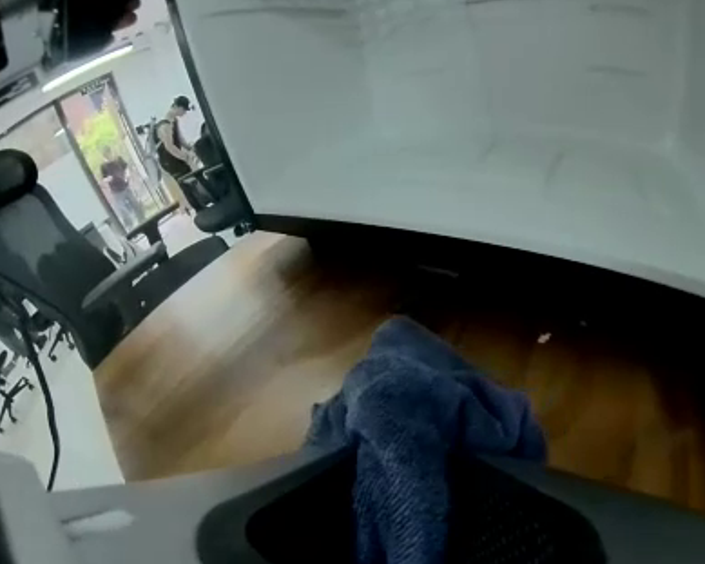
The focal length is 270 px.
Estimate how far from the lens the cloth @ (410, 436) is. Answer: around 3.0 in
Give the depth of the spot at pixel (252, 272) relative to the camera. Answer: around 11.2 in
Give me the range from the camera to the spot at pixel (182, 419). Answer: around 6.6 in
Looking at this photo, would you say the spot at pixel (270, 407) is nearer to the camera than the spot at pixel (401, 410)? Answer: no
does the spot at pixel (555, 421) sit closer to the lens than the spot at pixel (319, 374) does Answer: yes
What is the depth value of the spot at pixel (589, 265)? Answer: around 4.1 in
